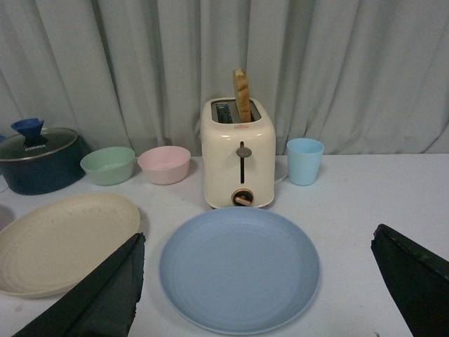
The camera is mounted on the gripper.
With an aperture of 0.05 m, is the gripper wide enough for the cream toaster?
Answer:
no
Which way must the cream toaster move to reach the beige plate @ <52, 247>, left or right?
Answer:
left
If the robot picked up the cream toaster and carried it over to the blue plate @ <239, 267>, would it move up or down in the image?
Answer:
down
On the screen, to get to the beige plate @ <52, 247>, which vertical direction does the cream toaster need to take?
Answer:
down
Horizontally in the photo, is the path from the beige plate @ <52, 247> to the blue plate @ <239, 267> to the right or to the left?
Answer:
right
